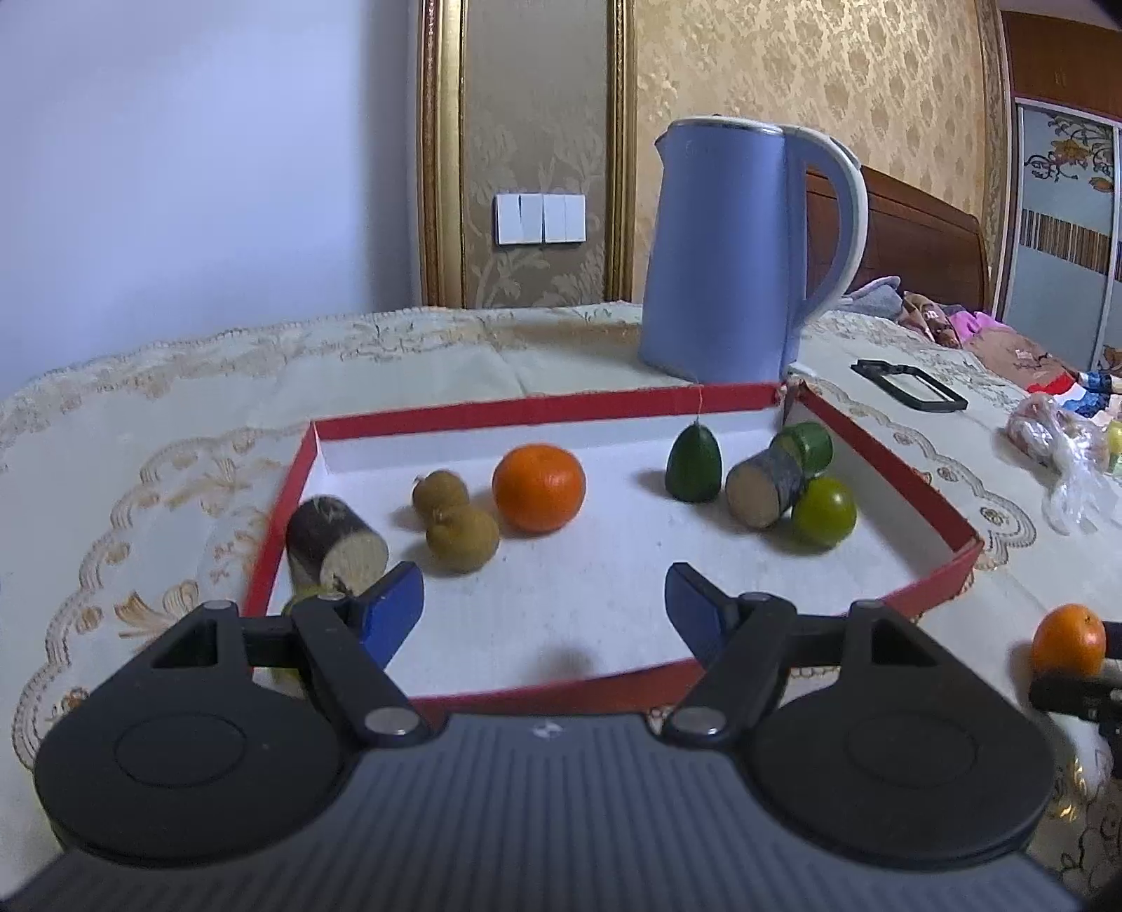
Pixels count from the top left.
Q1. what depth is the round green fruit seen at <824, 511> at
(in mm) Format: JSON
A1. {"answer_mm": 224}

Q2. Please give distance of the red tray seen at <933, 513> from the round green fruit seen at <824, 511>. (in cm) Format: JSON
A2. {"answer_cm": 7.0}

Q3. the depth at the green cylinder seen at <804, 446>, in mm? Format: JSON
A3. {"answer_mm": 275}

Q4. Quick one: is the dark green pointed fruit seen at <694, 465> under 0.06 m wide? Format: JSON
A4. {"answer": true}

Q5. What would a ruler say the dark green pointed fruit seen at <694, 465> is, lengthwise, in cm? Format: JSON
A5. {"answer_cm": 4.2}

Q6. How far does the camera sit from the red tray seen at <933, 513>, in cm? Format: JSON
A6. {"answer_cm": 21.7}

